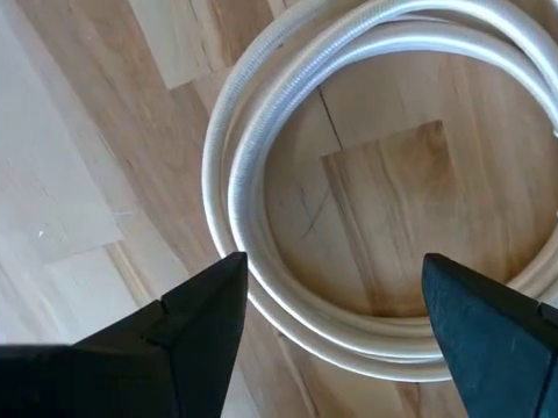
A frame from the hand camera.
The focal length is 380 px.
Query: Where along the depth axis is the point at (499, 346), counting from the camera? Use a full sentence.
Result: Along the camera's viewing axis, the point at (499, 346) is 2.8 inches out.
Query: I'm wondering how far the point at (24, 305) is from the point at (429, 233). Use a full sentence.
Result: From the point at (429, 233) to the point at (24, 305) it is 7.2 inches.
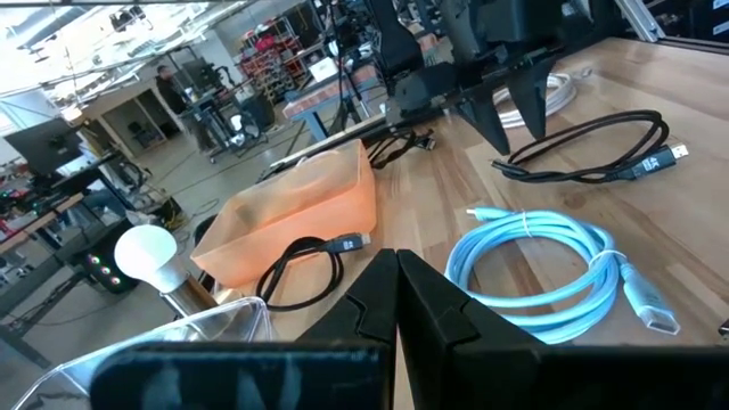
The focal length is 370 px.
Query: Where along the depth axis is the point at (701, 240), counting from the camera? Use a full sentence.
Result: Along the camera's viewing axis, the point at (701, 240) is 10.1 inches out.
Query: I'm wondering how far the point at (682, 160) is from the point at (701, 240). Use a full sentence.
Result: From the point at (701, 240) to the point at (682, 160) it is 4.2 inches.
